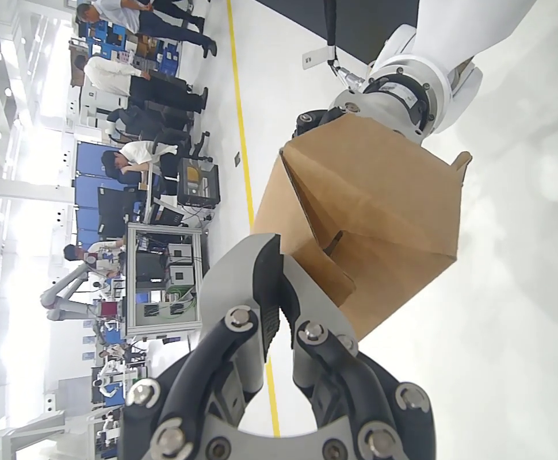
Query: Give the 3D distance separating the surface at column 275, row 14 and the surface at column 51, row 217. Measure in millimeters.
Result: 6494 mm
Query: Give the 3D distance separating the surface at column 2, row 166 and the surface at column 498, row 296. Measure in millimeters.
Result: 8502 mm
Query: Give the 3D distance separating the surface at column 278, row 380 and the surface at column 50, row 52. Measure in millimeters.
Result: 8657 mm
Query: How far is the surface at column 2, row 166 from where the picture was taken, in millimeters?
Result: 5759 mm
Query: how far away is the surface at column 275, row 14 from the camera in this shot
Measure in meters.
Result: 2.389 m
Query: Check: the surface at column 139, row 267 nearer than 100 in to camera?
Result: No
